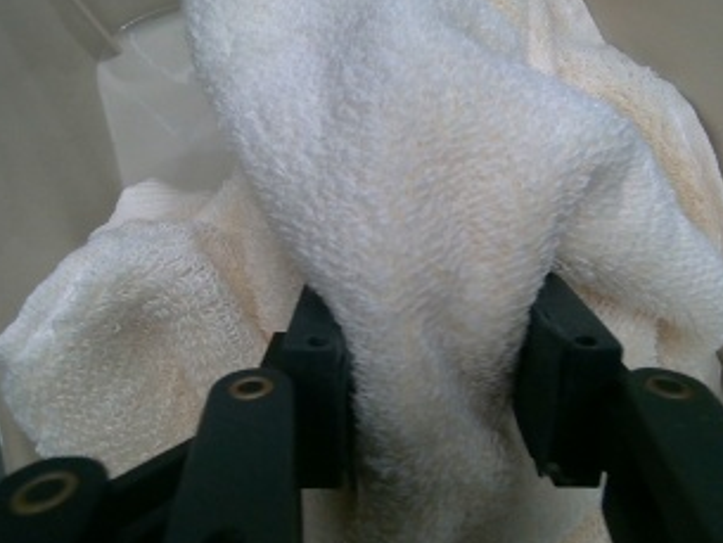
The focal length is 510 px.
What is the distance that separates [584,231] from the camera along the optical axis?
0.300 feet

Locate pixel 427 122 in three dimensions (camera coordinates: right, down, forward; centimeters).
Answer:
(1.1, -2.4, 8.4)

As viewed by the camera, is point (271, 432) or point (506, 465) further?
point (506, 465)

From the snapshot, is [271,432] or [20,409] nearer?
[271,432]

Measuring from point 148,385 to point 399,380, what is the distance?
47 millimetres

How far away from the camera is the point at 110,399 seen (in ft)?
0.30

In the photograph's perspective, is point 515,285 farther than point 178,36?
No

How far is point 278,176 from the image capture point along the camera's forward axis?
84 mm

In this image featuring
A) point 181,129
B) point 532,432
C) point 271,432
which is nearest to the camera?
point 271,432

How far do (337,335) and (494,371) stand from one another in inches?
1.12

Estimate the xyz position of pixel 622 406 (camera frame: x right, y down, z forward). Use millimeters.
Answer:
(36, 19, 69)

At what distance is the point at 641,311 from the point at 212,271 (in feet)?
0.28

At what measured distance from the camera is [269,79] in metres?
0.09

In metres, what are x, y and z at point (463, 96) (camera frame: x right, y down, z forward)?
(0.017, -0.029, 0.085)

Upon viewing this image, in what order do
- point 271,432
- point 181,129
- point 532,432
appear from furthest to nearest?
point 181,129, point 532,432, point 271,432

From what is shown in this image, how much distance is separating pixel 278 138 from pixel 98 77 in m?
0.16

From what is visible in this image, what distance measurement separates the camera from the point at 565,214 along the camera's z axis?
0.09 meters

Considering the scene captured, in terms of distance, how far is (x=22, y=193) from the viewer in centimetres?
13.6

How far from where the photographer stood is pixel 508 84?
0.09 metres

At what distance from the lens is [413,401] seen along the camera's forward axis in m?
0.08

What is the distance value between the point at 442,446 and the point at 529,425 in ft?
0.05

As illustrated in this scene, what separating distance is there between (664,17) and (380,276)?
0.379 ft

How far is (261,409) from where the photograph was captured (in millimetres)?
67
